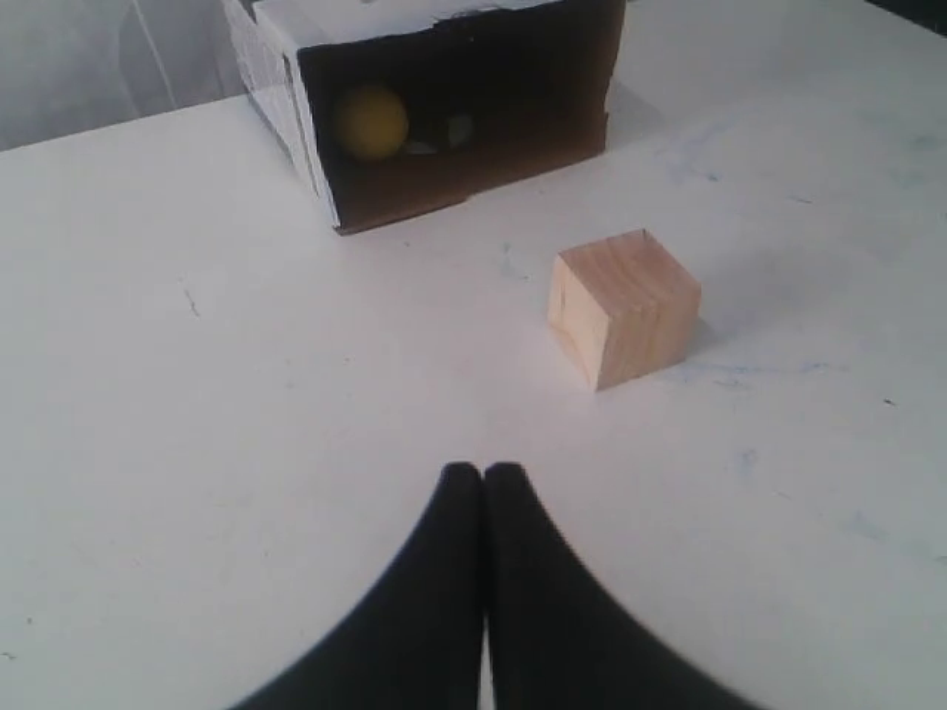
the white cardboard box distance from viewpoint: 561 mm
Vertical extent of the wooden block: 61 mm
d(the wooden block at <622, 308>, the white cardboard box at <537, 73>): 258 mm
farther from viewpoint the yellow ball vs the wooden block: The yellow ball
